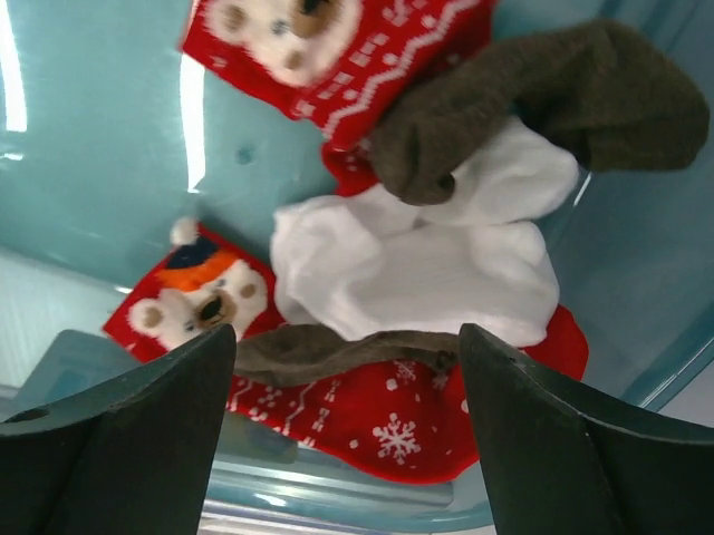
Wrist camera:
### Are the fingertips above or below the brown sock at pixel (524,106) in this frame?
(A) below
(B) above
(A) below

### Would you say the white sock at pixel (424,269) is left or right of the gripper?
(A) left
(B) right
(B) right

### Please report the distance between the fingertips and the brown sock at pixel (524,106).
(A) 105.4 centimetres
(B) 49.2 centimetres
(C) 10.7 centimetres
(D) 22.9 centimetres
(C) 10.7 centimetres

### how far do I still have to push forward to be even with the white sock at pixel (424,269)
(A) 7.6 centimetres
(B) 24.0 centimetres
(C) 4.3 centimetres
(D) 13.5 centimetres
(C) 4.3 centimetres

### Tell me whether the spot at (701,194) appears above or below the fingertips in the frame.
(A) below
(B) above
(B) above

